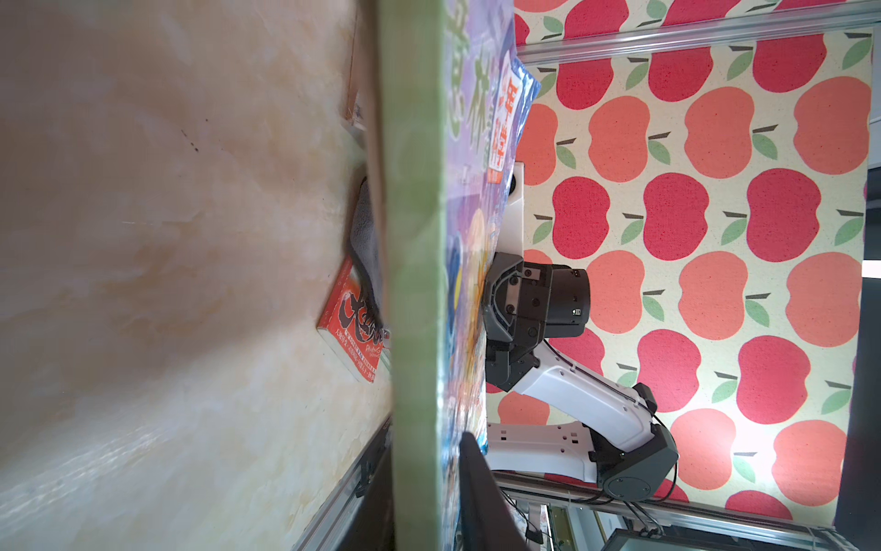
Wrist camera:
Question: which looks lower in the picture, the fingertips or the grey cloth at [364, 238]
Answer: In the picture, the fingertips appear lower than the grey cloth at [364, 238].

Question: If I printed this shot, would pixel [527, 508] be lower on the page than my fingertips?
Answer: Yes.

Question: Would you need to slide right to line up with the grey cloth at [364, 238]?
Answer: no

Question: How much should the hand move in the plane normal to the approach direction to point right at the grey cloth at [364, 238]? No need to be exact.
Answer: It's 4 inches left and 2 inches down.

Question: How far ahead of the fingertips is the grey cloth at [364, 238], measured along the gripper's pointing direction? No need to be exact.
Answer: Around 12 inches forward.

